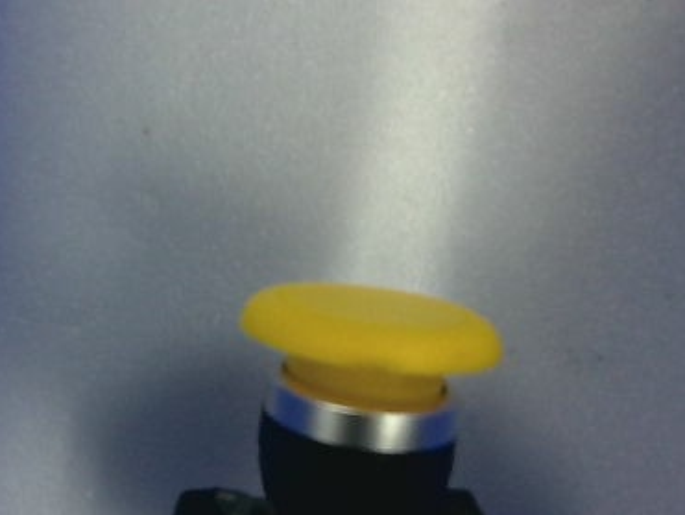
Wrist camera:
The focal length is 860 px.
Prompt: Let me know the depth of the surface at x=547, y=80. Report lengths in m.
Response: 0.161 m

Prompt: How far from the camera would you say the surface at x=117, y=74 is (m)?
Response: 0.159 m

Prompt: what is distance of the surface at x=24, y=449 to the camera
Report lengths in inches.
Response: 6.7 in

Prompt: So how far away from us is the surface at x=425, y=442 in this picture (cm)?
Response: 13.4 cm

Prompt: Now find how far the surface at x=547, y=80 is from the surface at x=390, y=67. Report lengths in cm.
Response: 2.9 cm

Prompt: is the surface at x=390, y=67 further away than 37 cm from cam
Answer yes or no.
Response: No

